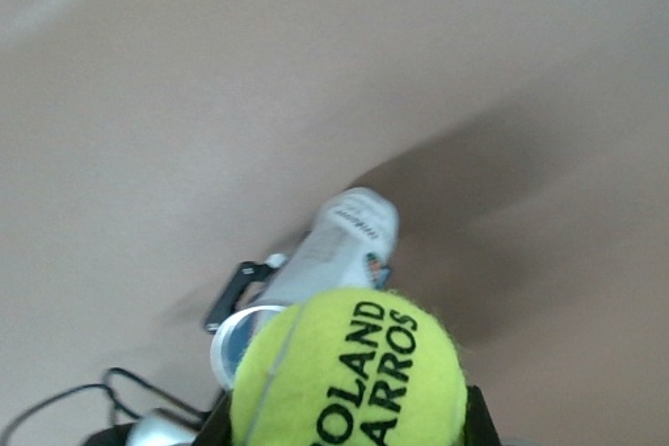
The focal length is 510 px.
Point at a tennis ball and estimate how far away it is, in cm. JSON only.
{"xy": [348, 407], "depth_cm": 11.0}
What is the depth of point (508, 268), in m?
0.468
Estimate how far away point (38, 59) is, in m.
0.467
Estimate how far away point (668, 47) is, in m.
0.371
